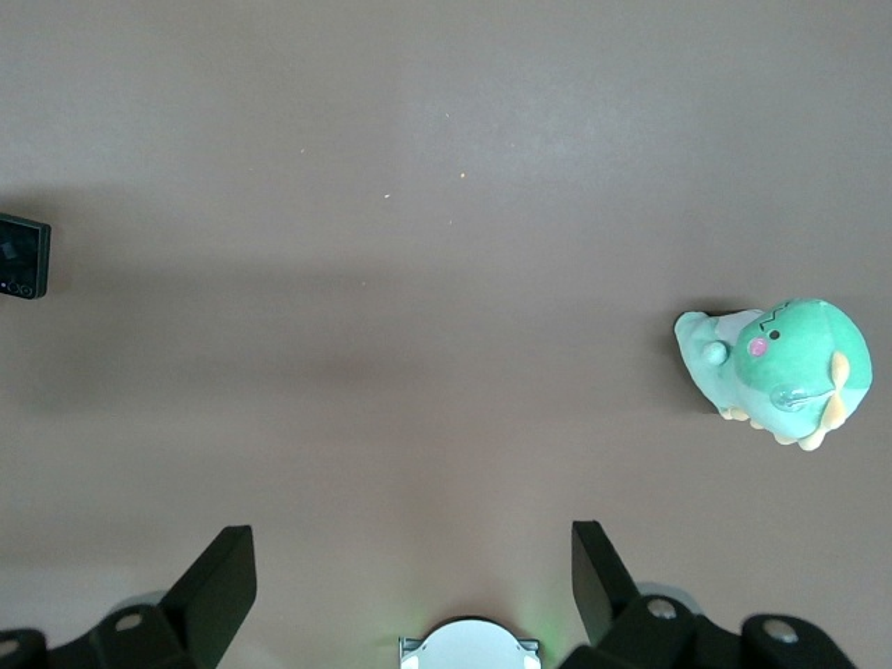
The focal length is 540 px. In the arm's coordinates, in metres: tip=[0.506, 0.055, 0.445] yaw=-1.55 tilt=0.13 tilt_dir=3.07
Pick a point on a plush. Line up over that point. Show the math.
Plush: at (775, 371)
Spot straight below the gripper: (440, 292)
Offset right in the image ≈ 0.287 m
Offset up in the image ≈ -0.045 m
Image right, in the arm's axes = (cos(yaw), sin(yaw)) = (cos(-1.55), sin(-1.55)) = (0.021, -1.000)
Image up, in the arm's axes = (-sin(yaw), cos(yaw)) = (1.000, 0.021)
Move = offset right * image right + offset up * image up = 0.287 * (0.021, -1.000) + (-0.045) * (1.000, 0.021) = (-0.039, -0.288) m
Target = tip + move = (0.506, 0.055) + (-0.039, -0.288) = (0.467, -0.233) m
Distance to move = sqrt((-0.039)^2 + (-0.288)^2) = 0.291 m
Lined up already (within 0.02 m)? 0.291 >= 0.02, so no
